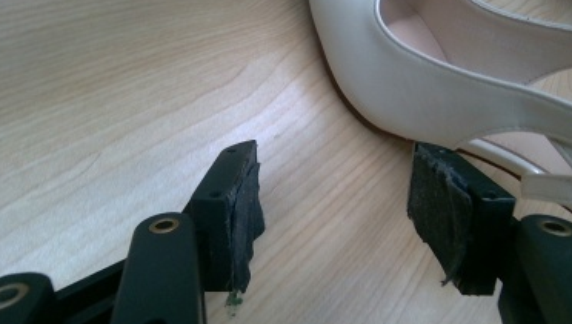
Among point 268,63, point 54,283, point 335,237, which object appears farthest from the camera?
point 268,63

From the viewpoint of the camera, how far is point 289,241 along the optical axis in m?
0.128

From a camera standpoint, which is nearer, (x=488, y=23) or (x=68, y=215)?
(x=68, y=215)

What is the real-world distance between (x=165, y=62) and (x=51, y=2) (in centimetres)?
4.7

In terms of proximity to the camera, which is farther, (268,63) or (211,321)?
(268,63)

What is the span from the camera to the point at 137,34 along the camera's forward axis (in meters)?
0.140

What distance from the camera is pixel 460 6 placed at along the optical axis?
0.161 metres

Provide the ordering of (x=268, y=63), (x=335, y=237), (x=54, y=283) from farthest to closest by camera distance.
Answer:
(x=268, y=63), (x=335, y=237), (x=54, y=283)

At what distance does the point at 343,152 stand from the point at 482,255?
84 millimetres

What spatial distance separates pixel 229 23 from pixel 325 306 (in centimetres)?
13.1

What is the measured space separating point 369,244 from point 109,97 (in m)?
0.118

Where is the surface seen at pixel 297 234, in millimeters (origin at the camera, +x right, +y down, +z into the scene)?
(5, 28, 130)

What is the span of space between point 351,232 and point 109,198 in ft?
0.299

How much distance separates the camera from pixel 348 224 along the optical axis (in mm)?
139

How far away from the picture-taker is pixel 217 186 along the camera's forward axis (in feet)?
0.247

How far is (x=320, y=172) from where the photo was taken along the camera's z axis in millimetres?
143

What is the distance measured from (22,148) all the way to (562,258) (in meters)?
0.148

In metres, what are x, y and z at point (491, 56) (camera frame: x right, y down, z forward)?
(0.099, -0.051, 0.156)

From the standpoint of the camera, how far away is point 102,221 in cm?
11.0

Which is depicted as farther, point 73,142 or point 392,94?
point 392,94

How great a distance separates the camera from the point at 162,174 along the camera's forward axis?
4.81 inches

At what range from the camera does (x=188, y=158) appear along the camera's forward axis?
12.7 cm

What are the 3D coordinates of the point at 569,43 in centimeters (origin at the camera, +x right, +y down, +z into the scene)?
(11.6, -4.8, 13.0)
